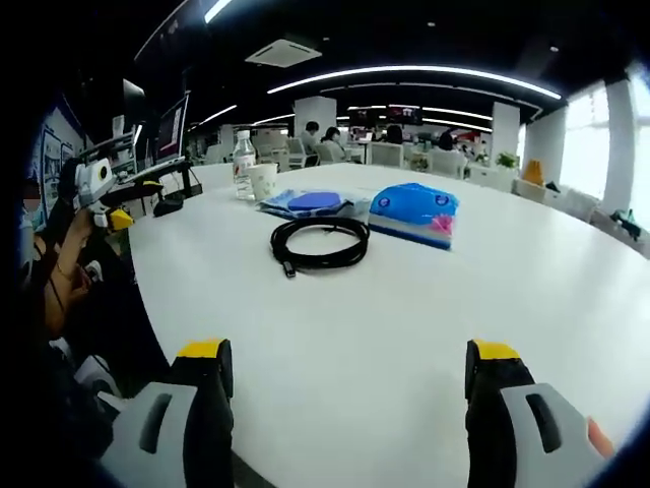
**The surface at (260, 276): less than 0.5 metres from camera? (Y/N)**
Y

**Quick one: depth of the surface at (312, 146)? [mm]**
around 3232 millimetres

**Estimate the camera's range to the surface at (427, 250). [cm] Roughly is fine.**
around 28 centimetres

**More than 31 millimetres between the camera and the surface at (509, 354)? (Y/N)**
Y

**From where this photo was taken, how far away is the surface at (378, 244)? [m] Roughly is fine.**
around 0.29 metres

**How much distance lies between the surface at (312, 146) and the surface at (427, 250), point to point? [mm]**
around 3434 millimetres

